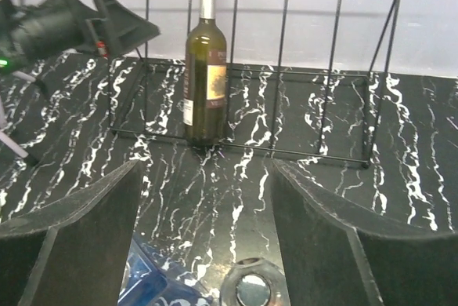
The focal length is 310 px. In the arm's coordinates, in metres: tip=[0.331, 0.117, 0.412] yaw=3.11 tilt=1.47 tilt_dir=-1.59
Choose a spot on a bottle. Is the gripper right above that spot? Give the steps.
Bottle: pixel (204, 78)
Where the gripper would land: (243, 265)
Error right in the image ≈ -0.048 m
Error up in the image ≈ 0.302 m
Image right, in the arm's axes = (cos(yaw), sin(yaw)) = (cos(3.11), sin(3.11)) = (-1.000, 0.032)
Image up, in the arm's axes = (-sin(yaw), cos(yaw)) = (-0.032, -1.000)
Move = error right · image right + error up · image up = -0.048 · (-1.000, 0.032) + 0.302 · (-0.032, -1.000) = (0.038, -0.304) m
Goal = tip + move = (0.331, 0.117) + (0.038, -0.304) = (0.369, -0.187) m
Distance to move = √(0.038² + (-0.304)²) = 0.306 m
Lined up (within 0.02 m)? 0.306 ≥ 0.02, so no
